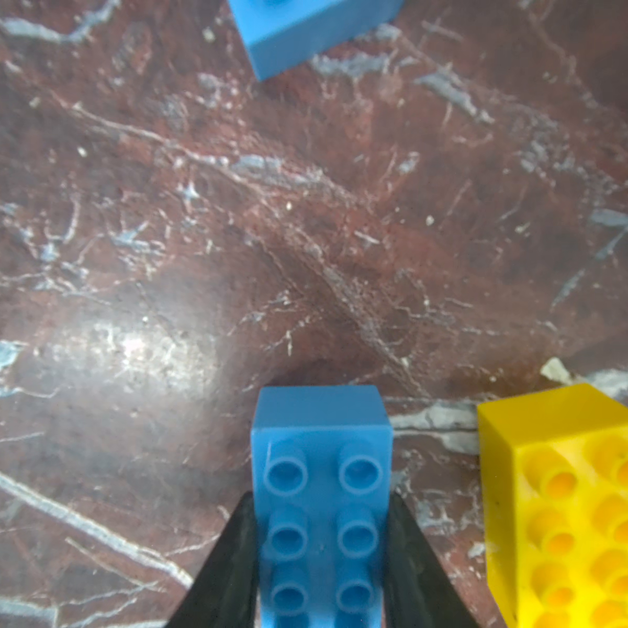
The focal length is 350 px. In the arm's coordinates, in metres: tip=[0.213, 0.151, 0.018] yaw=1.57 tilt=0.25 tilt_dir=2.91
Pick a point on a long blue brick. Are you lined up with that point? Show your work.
Long blue brick: pixel (323, 490)
Spot straight below the gripper: (321, 509)
Gap right in the picture ≈ 0.000 m
Gap up in the picture ≈ 0.015 m
Picture right, in the arm's axes = (cos(yaw), sin(yaw)) = (cos(1.57), sin(1.57)) = (0.001, 1.000)
Picture up, in the arm's axes = (-sin(yaw), cos(yaw)) = (-1.000, 0.001)
Move = gap right × picture right + gap up × picture up = 0.000 × (0.001, 1.000) + 0.015 × (-1.000, 0.001) = (-0.015, 0.000) m
New position = tip + move = (0.213, 0.151) + (-0.015, 0.000) = (0.198, 0.151) m
Distance to move = √((-0.015)² + 0.000²) = 0.015 m
Lined up (within 0.02 m)? 0.015 < 0.02, so yes
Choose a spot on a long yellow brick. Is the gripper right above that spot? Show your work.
Long yellow brick: pixel (570, 505)
Spot straight below the gripper: (321, 509)
Gap right in the picture ≈ 0.060 m
Gap up in the picture ≈ 0.009 m
Picture right, in the arm's axes = (cos(yaw), sin(yaw)) = (cos(1.57), sin(1.57)) = (0.001, 1.000)
Picture up, in the arm's axes = (-sin(yaw), cos(yaw)) = (-1.000, 0.001)
Move = gap right × picture right + gap up × picture up = 0.060 × (0.001, 1.000) + 0.009 × (-1.000, 0.001) = (-0.009, 0.060) m
New position = tip + move = (0.213, 0.151) + (-0.009, 0.060) = (0.204, 0.211) m
Distance to move = √((-0.009)² + 0.060²) = 0.061 m
Lined up (within 0.02 m)? 0.061 ≥ 0.02, so no
